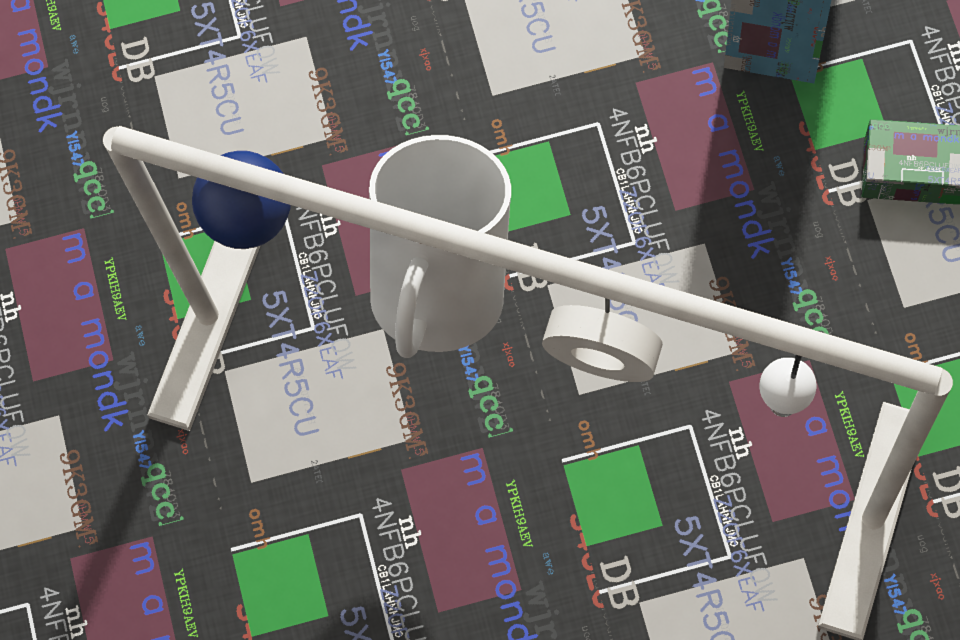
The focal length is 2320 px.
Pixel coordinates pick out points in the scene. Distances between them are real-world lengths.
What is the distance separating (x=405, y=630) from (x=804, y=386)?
0.370 meters

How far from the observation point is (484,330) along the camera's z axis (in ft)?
4.550

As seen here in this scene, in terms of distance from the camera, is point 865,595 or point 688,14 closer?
point 865,595

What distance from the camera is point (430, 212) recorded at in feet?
4.596

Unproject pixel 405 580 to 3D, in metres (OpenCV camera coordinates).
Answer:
(-0.050, 0.175, 1.552)

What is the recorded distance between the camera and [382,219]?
1276 millimetres

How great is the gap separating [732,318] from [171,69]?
0.590 metres

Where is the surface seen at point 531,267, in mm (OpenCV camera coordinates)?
(28, -29, 1264)

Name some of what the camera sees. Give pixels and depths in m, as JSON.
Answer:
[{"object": "ball", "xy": [238, 209], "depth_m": 1.305}, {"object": "mug", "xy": [429, 276], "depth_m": 1.326}]

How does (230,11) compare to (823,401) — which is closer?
(823,401)

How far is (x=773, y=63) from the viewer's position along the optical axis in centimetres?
163.2

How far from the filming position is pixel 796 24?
156.6cm

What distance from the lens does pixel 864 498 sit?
1.541 meters

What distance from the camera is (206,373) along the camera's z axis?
159.4 centimetres

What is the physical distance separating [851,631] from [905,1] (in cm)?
46.3

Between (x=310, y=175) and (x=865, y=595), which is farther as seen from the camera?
(x=310, y=175)

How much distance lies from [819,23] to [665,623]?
0.415m

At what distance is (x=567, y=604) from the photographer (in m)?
1.542
